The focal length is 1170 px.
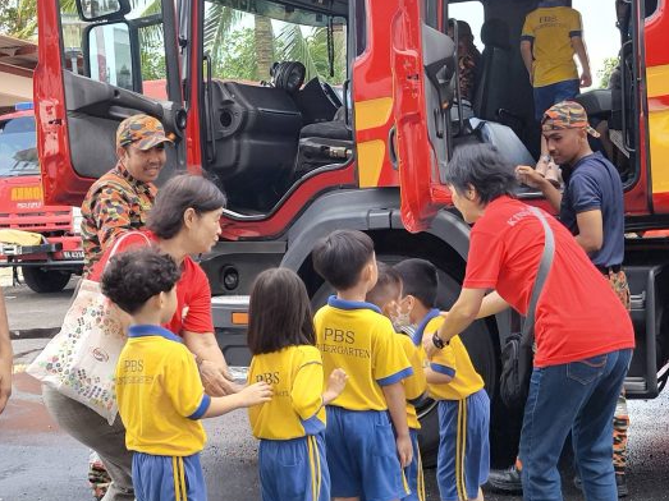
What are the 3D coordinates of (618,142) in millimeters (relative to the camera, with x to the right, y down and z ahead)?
(1289, -490, 5291)

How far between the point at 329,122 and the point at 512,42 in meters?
1.09

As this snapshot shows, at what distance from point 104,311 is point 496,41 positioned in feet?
11.3

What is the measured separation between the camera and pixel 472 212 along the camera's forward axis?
3849 millimetres

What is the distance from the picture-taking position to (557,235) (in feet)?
12.3

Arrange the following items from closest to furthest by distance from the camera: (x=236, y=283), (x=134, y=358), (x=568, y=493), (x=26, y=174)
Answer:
(x=134, y=358) < (x=568, y=493) < (x=236, y=283) < (x=26, y=174)

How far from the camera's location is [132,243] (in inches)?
143

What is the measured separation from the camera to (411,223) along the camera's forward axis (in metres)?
5.20

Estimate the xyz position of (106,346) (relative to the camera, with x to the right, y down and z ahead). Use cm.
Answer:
(-69, 29, 356)

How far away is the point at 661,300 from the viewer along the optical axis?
5228 mm

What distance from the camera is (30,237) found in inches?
630

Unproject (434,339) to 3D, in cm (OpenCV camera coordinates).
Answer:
(33, 29, 382)

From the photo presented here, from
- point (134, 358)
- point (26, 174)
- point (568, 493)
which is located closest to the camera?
point (134, 358)

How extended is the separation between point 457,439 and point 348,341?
0.72m

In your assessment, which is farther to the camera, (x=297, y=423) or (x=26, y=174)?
(x=26, y=174)

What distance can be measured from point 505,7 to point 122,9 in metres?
2.06

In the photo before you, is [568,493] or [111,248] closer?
[111,248]

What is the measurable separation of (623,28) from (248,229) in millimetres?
2172

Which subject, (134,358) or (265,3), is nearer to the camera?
(134,358)

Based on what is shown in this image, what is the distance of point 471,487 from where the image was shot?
13.8 feet

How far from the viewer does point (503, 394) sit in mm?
4436

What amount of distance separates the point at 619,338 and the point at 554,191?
4.09 feet

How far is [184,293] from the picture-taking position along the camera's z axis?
3679 mm
